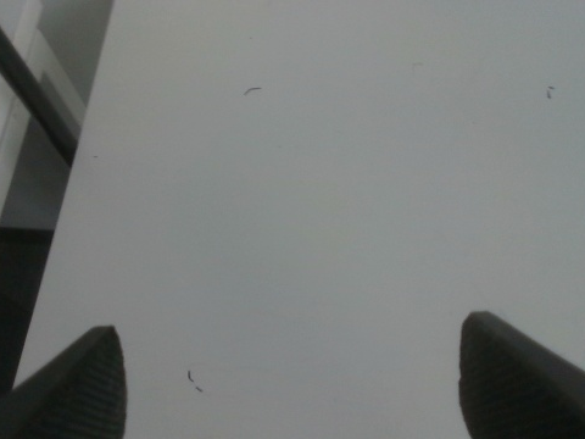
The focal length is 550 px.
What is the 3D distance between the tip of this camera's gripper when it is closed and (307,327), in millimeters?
273

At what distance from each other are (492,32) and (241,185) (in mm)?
272

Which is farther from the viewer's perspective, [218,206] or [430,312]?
[218,206]

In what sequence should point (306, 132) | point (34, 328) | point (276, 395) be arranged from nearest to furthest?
point (276, 395)
point (34, 328)
point (306, 132)

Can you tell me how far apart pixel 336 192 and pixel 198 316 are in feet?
0.475

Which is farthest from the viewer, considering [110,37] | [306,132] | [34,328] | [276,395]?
[110,37]

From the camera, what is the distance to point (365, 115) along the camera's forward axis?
0.472 metres

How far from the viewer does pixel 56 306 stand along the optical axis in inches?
15.97

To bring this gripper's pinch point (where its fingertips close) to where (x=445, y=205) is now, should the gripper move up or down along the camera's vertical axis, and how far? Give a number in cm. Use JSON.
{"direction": "up", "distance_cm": 4.0}

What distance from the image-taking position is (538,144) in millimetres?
450

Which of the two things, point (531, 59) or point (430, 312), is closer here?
point (430, 312)

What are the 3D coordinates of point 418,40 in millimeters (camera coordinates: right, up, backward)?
(115, 163, -507)

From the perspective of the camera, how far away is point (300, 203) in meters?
0.436

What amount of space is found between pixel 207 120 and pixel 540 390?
1.387ft

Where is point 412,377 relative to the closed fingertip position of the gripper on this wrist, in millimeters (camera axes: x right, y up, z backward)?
(78, -76, -251)

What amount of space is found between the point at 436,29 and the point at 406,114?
0.330ft

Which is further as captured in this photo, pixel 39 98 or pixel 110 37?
pixel 110 37

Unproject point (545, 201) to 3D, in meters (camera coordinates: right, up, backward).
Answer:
(0.193, 0.013, -0.426)

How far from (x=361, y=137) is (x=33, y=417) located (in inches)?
15.99

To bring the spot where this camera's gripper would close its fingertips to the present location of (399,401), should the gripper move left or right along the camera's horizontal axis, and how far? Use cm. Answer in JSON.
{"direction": "right", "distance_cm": 6.8}

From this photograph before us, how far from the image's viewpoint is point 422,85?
0.483 metres

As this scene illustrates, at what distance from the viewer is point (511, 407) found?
9.6 centimetres

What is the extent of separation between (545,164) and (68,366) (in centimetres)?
42.7

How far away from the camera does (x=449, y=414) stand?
0.359 m

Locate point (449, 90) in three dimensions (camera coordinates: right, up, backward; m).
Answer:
(0.135, 0.111, -0.479)

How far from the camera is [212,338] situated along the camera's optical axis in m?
0.386

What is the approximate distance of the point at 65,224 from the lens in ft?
1.436
